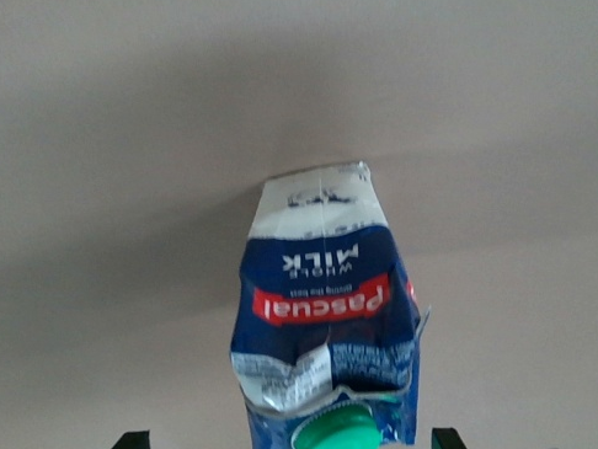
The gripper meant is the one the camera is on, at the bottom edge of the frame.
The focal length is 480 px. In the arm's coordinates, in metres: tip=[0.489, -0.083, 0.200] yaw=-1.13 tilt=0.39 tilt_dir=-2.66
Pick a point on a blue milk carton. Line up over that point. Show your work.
Blue milk carton: at (324, 351)
Going straight down, the gripper lands at: (291, 430)
Error right in the picture ≈ 0.011 m
Error up in the picture ≈ 0.029 m
Picture right, in the arm's axes = (cos(yaw), sin(yaw)) = (cos(-1.13), sin(-1.13)) = (0.427, -0.904)
Picture up, in the arm's axes = (-sin(yaw), cos(yaw)) = (0.904, 0.427)
Move = error right · picture right + error up · picture up = 0.011 · (0.427, -0.904) + 0.029 · (0.904, 0.427) = (0.031, 0.002) m
Goal = tip + move = (0.489, -0.083) + (0.031, 0.002) = (0.520, -0.081) m
Distance to move = √(0.031² + 0.002²) = 0.031 m
Lined up before the move (within 0.02 m)? 0.031 ≥ 0.02, so no
